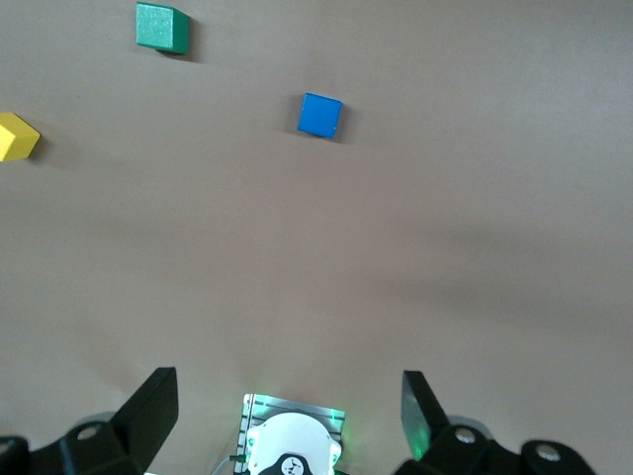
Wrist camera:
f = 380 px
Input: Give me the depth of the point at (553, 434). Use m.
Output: 0.726 m
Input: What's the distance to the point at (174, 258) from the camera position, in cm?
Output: 64.8 cm
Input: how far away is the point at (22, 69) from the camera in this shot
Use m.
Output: 0.560 m
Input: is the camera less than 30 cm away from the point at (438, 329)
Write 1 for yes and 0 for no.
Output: 0
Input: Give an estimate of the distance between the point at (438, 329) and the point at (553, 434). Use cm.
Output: 33.1 cm
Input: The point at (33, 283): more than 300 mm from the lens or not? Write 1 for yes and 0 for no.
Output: 1
